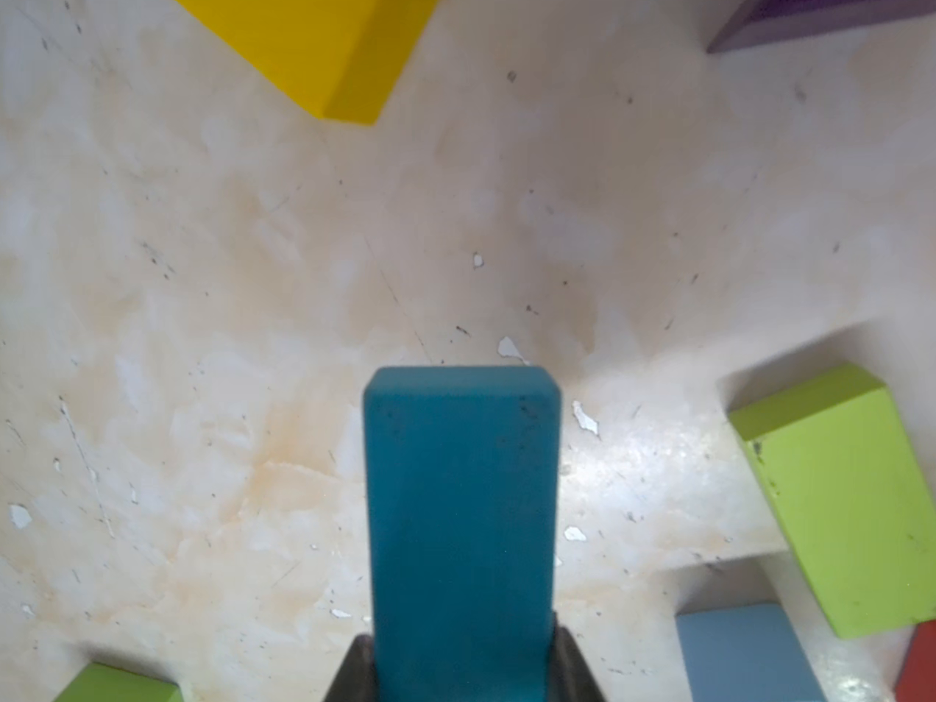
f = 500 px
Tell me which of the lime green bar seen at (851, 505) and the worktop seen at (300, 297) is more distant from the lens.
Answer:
That's the worktop.
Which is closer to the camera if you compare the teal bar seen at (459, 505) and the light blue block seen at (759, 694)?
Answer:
That would be the teal bar.
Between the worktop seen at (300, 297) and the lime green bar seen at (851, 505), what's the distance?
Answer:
Estimated: 152mm.
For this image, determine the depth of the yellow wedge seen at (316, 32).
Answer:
It's roughly 95mm from the lens.
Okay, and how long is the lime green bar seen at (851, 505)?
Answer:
Maybe 63mm.
